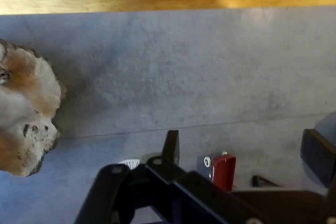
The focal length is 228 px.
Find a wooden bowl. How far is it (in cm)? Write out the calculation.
Pixel: (35, 90)
Edge pixels: (31, 50), (31, 174)
Span in the image = 174 − 50 = 124 px
Real span ≈ 21.1 cm
Depth = focal length × real span ÷ span in the image = 228 × 21.1 ÷ 124 = 38.8 cm
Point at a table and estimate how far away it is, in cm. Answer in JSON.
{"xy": [198, 77], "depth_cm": 44.3}
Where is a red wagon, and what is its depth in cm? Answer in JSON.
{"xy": [223, 173], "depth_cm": 45.1}
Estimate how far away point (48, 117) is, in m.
0.376
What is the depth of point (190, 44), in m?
0.424
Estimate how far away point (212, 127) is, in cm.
47.8
